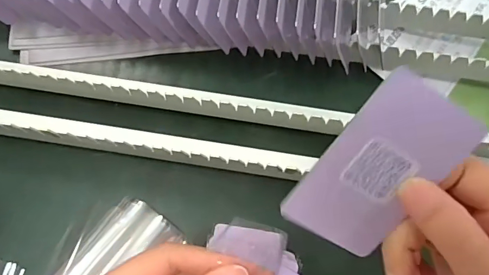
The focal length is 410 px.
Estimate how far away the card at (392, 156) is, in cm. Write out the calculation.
Endpoints: (444, 98), (324, 239)
Real span ≈ 8.5 cm
Span in pixels = √((444 − 324)² + (239 − 98)²) = 185 px
Distance from the camera = focal length × real span / span in pixels = 410 × 8.5 / 185 = 18.8 cm
